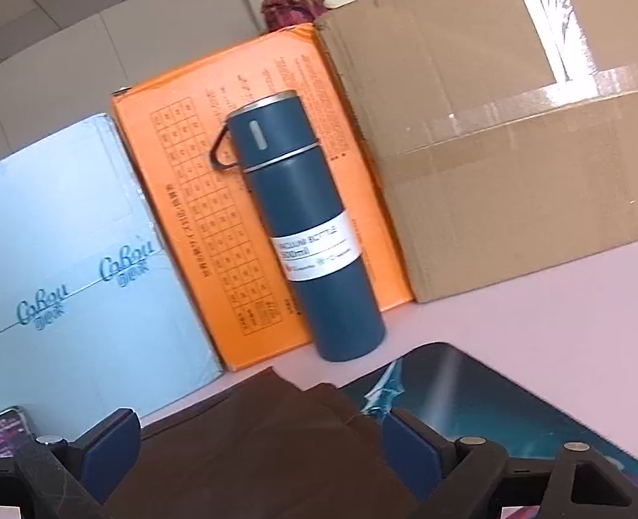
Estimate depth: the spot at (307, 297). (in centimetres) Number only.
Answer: 40.1
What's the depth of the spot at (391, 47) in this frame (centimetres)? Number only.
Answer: 38.5
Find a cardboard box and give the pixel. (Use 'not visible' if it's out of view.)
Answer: (550, 132)
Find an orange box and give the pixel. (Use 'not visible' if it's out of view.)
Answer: (224, 209)
